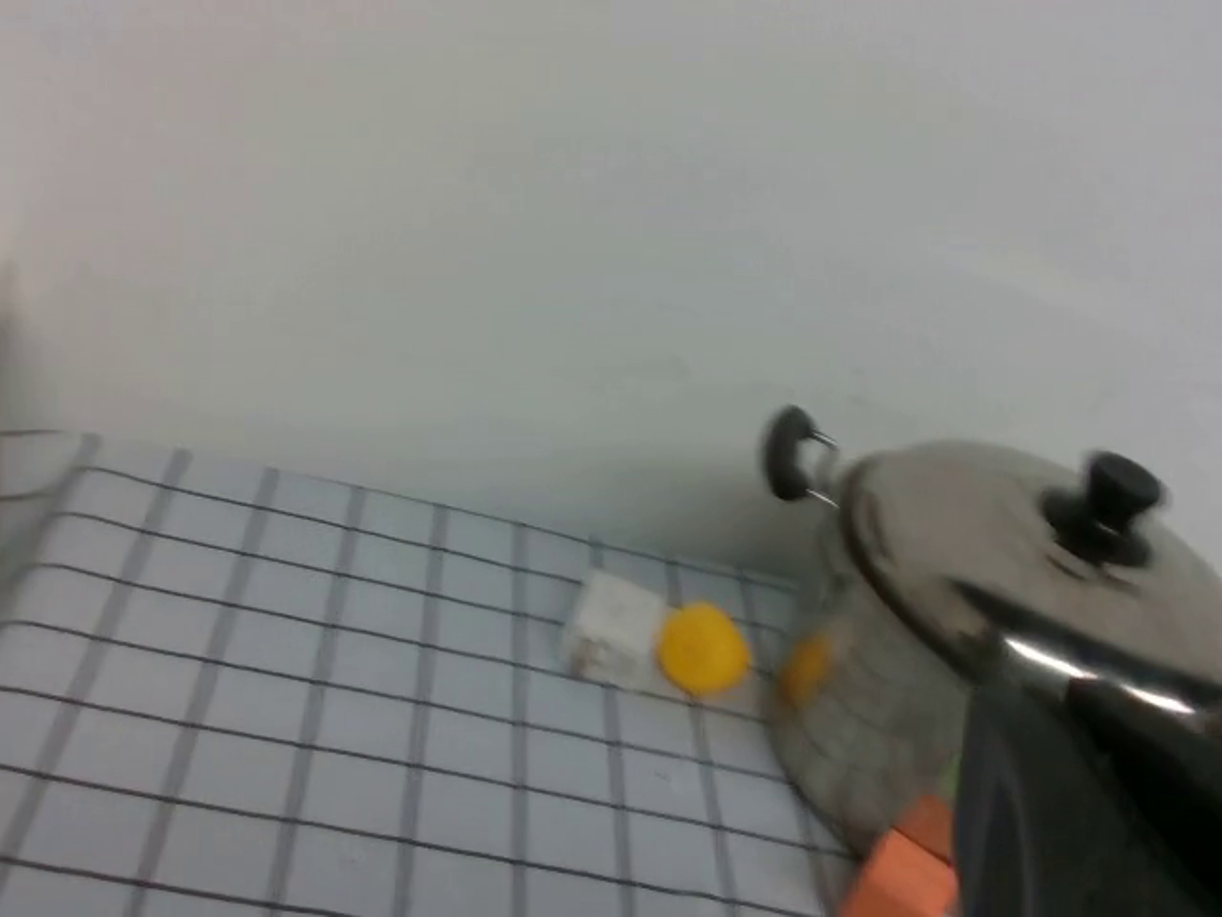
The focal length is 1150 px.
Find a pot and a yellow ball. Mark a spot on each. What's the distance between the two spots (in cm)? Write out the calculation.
Pot: pixel (969, 562), depth ≈ 55.5 cm
Yellow ball: pixel (701, 648), depth ≈ 64.9 cm
Offset across the image ≈ 13.2 cm
Depth offset = 64.9 - 55.5 = 9.4 cm
Total distance = sqrt(offset across the image^2 + depth offset^2) = sqrt(13.2^2 + 9.4^2) = 16.2 cm
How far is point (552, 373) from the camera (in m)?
0.714
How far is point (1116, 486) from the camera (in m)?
0.549
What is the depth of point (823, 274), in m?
0.689
